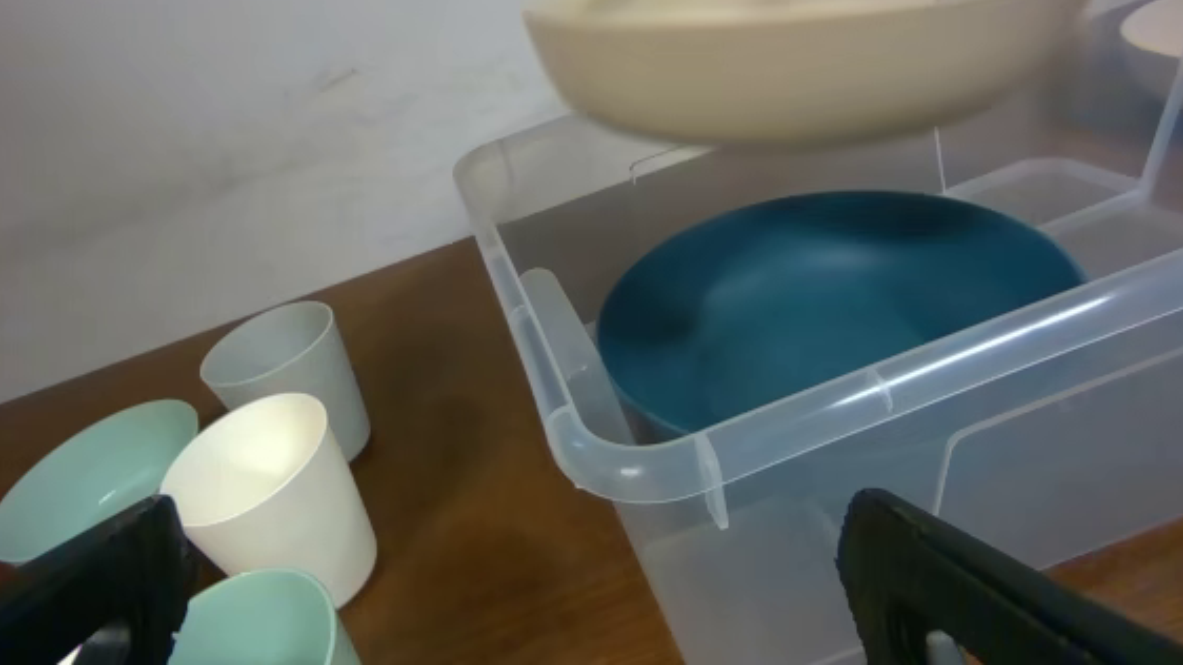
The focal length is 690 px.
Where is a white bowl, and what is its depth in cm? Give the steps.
Position in the image: (1158, 26)
Edge pixels: (1156, 1), (1156, 97)
Apparent span = 97 − 1 = 96 px
True span ≈ 5.2 cm
Depth = focal length × true span / apparent span = 690 × 5.2 / 96 = 37.4 cm
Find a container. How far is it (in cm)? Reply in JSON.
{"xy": [1017, 424], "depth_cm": 18.2}
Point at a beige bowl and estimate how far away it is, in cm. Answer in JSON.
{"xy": [803, 45], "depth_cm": 19.1}
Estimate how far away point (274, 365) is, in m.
0.392
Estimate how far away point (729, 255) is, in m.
0.387
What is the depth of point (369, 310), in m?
0.562
